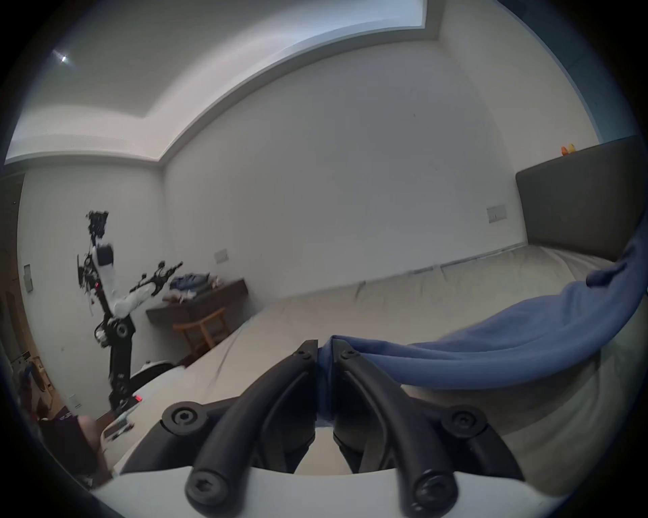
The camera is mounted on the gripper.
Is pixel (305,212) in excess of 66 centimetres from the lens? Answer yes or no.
yes
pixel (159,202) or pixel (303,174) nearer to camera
pixel (303,174)
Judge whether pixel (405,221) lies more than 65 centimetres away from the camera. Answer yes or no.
yes
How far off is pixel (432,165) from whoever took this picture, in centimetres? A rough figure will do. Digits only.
101
